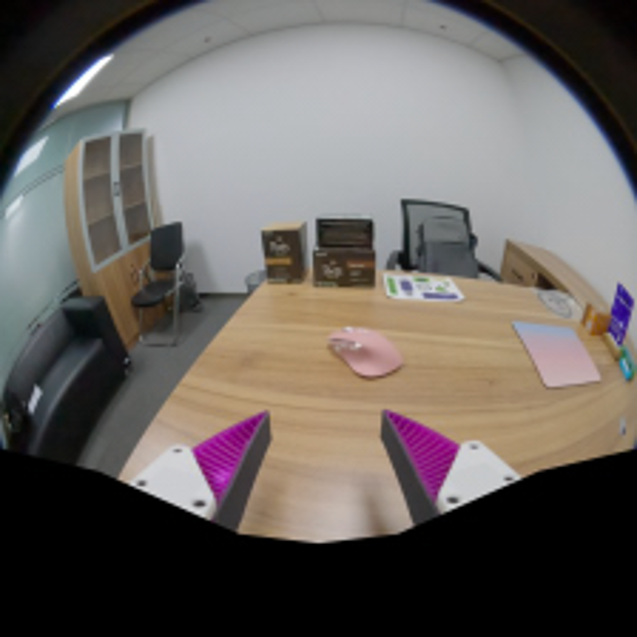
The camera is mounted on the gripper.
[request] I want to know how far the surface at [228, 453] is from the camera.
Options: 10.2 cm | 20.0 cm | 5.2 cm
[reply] 10.2 cm
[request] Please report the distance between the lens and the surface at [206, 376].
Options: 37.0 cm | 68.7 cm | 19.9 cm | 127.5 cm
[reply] 37.0 cm
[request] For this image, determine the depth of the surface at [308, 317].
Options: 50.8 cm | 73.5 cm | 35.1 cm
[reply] 50.8 cm
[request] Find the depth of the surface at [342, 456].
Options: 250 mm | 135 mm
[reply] 250 mm
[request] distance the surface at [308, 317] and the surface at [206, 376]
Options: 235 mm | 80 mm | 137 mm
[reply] 235 mm
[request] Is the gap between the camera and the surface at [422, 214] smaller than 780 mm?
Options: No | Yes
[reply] No
